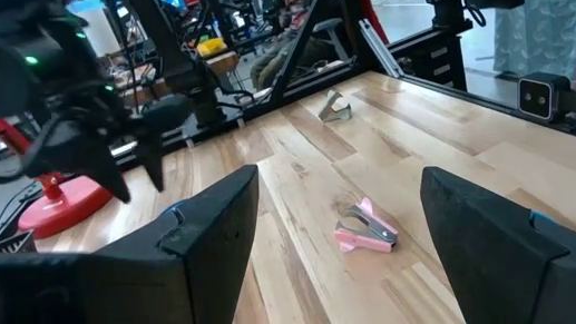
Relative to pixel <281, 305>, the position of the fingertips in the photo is higher.
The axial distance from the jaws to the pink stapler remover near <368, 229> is 0.18 m.
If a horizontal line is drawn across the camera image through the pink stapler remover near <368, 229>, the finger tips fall above it.
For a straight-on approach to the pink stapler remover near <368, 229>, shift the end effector 0.04 m right and 0.15 m down.
